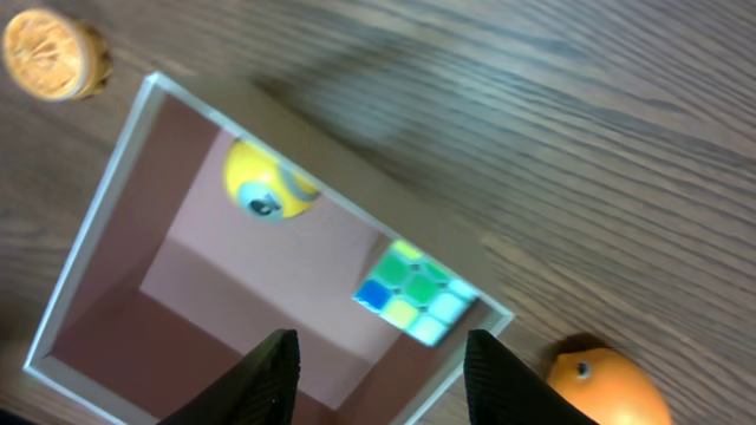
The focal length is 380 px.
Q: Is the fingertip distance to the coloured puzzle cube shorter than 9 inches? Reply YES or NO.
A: YES.
